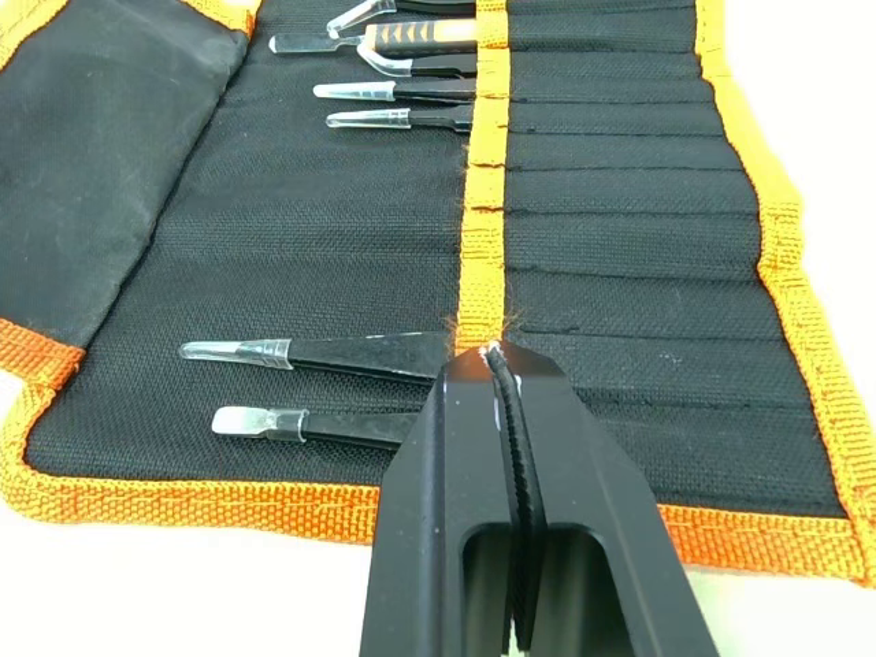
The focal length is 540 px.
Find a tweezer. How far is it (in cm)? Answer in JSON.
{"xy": [440, 117], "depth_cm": 15.4}
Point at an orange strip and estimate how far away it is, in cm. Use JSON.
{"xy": [841, 414], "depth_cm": 9.7}
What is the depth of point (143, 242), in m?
0.137
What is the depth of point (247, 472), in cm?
10.0
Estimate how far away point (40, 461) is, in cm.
10.3
